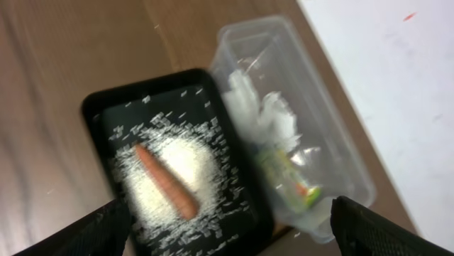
Taking depth into account, what's the distance between the carrot located at (x=179, y=195) and the black tray located at (x=108, y=114)? Answer: I get 15.2 centimeters.
Measure the width of the carrot from the image. Answer: I'd say 2.5 centimeters.
Looking at this picture, how long is the carrot? Answer: 12.6 centimeters end to end.
